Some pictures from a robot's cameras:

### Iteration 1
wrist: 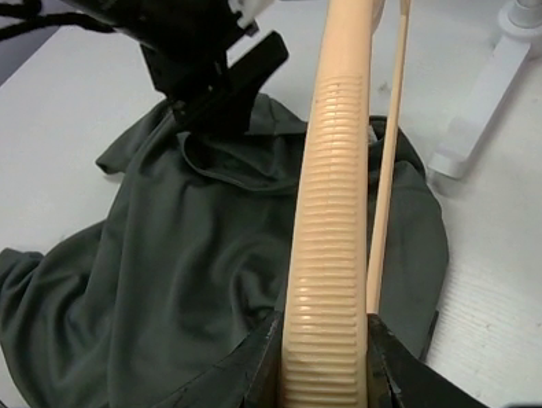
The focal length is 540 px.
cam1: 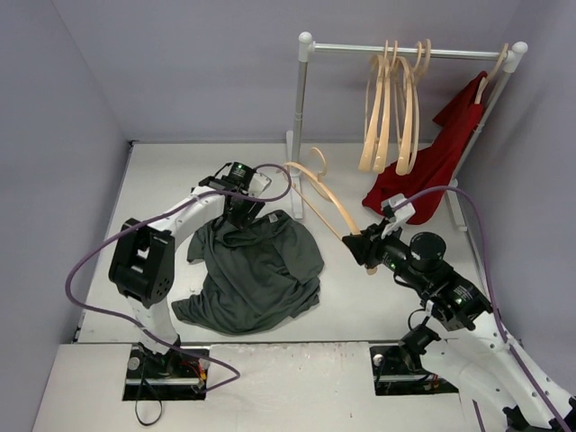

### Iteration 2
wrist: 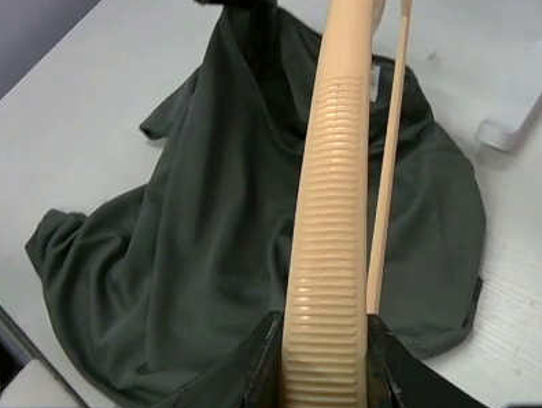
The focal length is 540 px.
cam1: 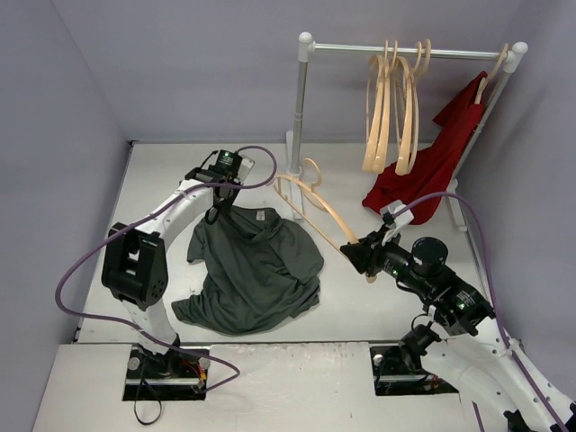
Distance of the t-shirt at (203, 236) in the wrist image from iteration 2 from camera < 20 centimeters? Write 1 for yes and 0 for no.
0
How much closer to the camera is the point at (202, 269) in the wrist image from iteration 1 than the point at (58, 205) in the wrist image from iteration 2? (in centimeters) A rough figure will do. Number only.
13
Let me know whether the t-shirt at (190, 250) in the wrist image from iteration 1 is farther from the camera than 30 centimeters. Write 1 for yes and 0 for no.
1
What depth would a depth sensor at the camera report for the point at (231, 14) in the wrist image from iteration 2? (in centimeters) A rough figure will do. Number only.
48
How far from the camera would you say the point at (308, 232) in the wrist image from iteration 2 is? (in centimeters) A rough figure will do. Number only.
11
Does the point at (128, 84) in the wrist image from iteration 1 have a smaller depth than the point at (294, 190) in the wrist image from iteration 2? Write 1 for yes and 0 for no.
0
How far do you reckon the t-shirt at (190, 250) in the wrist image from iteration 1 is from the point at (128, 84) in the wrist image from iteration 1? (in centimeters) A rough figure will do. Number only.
28
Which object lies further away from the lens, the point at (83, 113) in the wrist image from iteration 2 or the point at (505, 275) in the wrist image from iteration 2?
point at (83, 113) in the wrist image from iteration 2
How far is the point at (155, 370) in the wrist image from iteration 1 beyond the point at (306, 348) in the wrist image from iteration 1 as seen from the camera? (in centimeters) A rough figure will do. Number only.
31
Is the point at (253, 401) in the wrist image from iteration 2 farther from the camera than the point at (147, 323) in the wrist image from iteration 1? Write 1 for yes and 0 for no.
0
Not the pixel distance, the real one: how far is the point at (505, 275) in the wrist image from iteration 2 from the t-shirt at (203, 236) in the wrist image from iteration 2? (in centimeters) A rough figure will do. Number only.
25
